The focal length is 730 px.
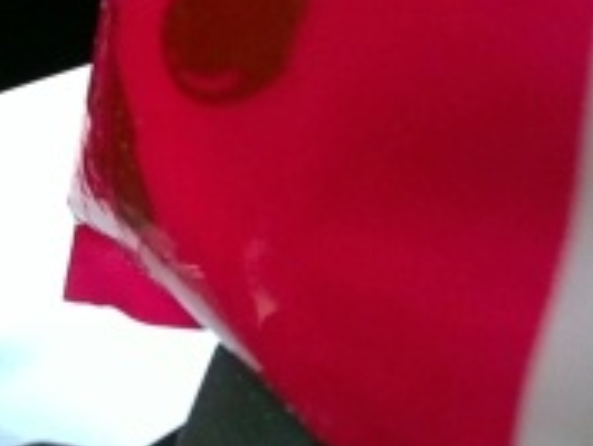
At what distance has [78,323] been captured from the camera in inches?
10.01

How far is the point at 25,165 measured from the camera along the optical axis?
1.120 feet

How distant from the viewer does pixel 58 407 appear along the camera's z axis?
22.7cm

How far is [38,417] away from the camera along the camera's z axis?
0.225 meters

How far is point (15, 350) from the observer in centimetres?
24.9

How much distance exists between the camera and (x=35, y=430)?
22.2 cm

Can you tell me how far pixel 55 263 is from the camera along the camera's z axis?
28.2 cm
